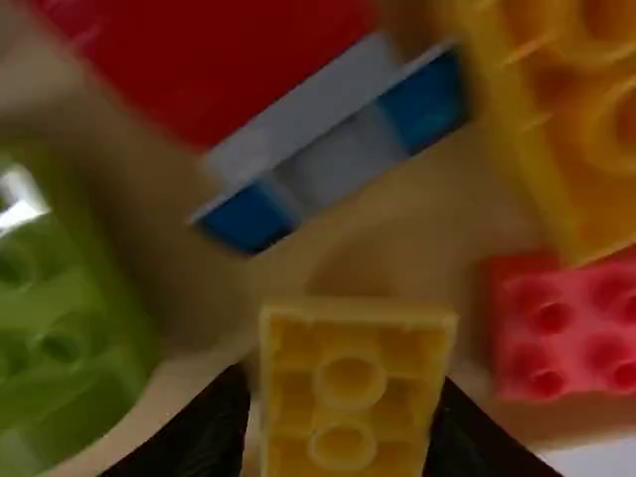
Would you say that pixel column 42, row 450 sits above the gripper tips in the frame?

no

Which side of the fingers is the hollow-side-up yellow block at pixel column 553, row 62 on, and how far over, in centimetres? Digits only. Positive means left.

-2.9

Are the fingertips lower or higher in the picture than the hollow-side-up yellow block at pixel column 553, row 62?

lower

